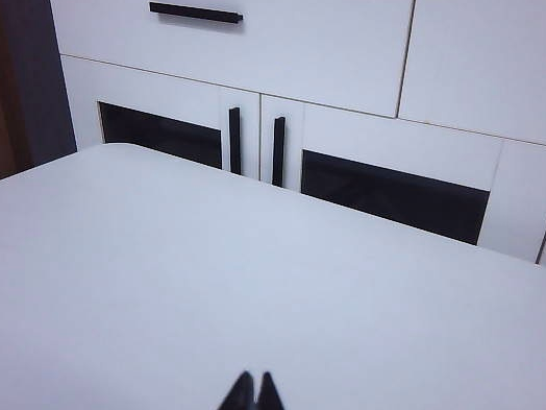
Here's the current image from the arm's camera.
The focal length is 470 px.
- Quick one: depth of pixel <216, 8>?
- about 25.6 inches
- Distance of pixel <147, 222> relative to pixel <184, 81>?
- about 10.4 inches
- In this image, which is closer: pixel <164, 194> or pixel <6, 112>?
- pixel <164, 194>
